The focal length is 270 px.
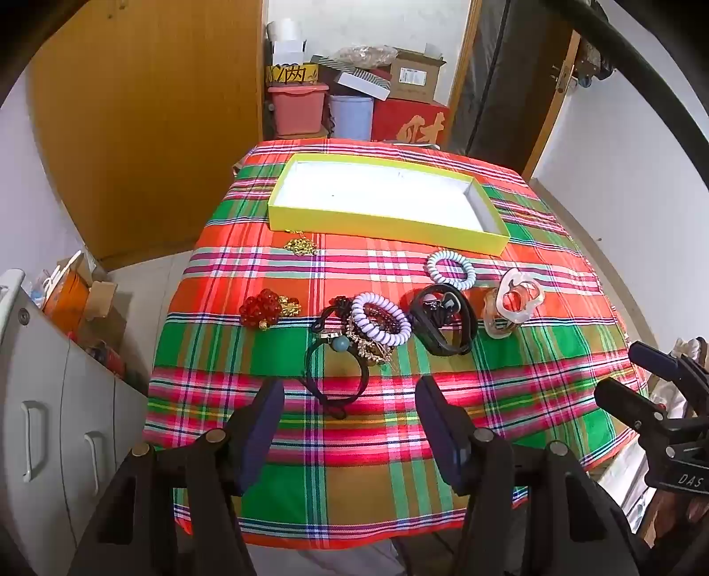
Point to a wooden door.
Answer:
(146,124)

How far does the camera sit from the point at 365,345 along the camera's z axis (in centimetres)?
20.6

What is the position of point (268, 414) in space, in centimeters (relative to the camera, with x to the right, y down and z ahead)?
(-3.0, 3.8, 9.0)

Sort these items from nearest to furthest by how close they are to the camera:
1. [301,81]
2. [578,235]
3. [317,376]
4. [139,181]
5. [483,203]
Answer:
1. [317,376]
2. [483,203]
3. [139,181]
4. [301,81]
5. [578,235]

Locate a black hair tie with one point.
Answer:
[337,381]

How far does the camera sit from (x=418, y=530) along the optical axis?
0.136 metres

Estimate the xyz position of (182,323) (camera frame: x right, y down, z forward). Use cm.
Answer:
(-15.0, 1.2, 20.9)

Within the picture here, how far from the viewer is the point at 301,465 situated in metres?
0.158

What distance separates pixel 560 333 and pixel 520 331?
65 mm

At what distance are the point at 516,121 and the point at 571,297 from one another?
2048mm

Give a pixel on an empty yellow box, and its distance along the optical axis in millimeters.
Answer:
(386, 223), 271 millimeters

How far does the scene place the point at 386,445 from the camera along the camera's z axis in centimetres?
17.1

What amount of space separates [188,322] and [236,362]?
0.205ft

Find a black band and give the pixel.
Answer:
(443, 323)

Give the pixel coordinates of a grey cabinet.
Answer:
(53, 398)

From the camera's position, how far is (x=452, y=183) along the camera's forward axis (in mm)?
370

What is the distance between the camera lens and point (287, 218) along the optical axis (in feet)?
0.883

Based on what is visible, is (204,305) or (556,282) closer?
(204,305)

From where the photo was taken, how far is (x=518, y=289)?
25.9 cm

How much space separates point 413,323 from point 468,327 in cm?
4.8

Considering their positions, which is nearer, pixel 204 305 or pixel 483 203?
pixel 204 305

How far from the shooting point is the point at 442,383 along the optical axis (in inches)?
7.93
